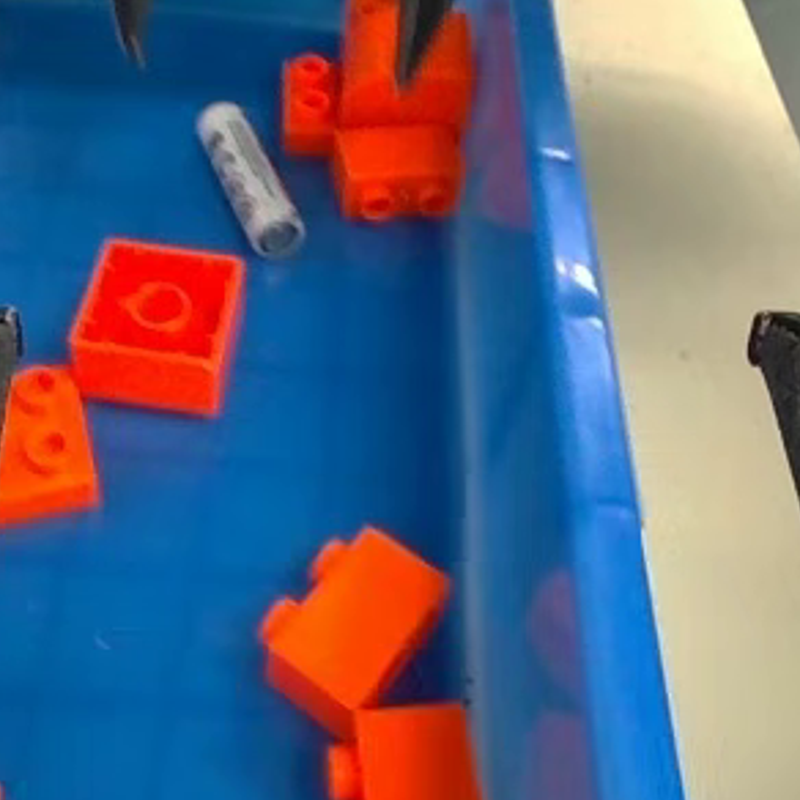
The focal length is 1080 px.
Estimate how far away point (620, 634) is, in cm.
14.5
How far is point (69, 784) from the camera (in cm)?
18.0
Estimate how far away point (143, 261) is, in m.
0.235
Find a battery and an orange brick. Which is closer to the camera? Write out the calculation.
Battery: at (250, 184), depth ~ 26.6 cm
Orange brick: at (341, 639), depth ~ 18.6 cm
Comparison: 18.6 < 26.6
Closer: orange brick
